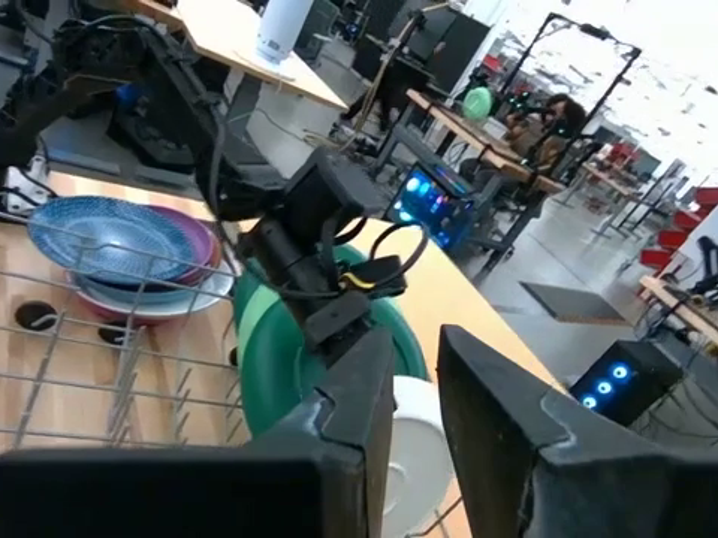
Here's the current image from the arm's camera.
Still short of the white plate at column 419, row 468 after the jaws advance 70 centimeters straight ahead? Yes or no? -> No.
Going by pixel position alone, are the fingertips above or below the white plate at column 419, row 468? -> Above.
